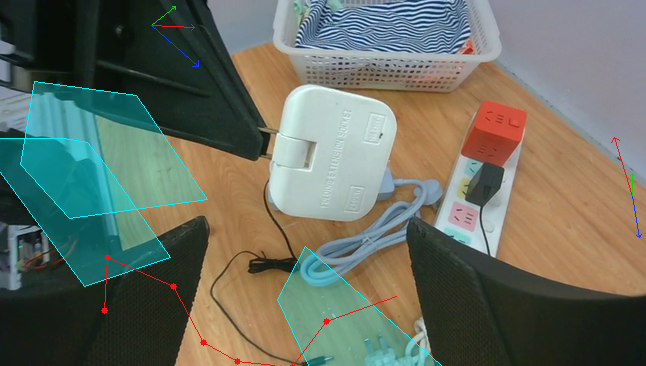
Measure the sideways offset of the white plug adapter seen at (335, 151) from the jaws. 13 mm to the right
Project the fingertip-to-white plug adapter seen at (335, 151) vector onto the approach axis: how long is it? 30 mm
